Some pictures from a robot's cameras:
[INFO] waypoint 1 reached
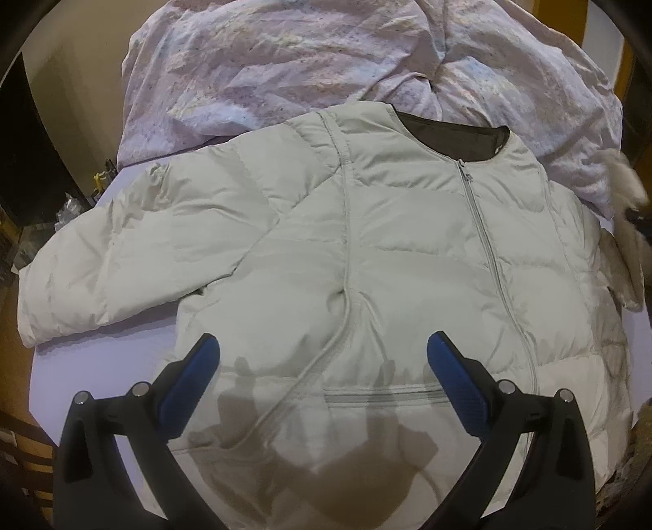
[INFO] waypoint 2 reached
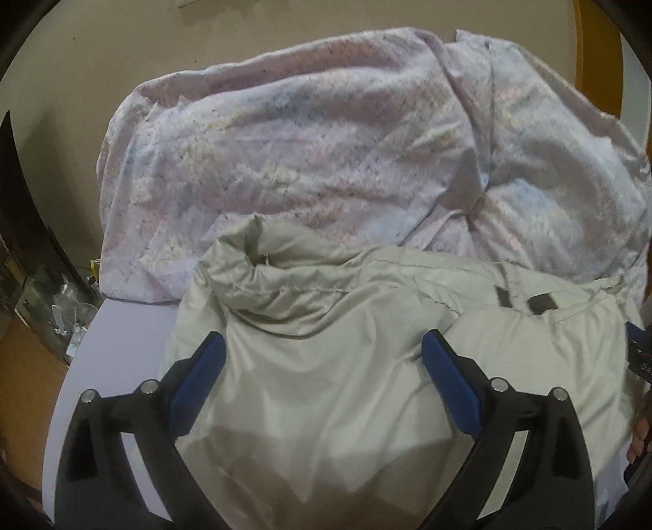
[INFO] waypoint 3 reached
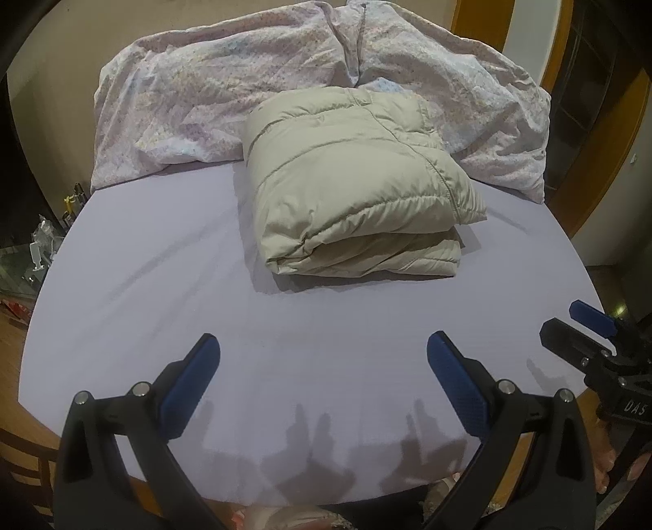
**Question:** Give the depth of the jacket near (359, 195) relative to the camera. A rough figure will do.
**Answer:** 22 cm

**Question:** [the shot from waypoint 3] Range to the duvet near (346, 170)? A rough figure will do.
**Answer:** 23 cm

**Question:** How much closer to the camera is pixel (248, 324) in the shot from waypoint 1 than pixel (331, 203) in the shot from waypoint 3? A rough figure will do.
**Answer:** 8 cm

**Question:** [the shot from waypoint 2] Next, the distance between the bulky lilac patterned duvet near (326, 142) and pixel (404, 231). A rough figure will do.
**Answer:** 12 cm

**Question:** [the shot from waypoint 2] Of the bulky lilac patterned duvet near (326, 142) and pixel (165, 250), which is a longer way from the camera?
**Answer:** pixel (165, 250)

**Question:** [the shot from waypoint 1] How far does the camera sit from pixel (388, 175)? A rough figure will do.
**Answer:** 25 cm

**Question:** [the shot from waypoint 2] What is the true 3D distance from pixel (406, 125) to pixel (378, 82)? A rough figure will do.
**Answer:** 5 cm

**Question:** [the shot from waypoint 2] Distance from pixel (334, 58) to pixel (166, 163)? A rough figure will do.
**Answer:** 22 cm

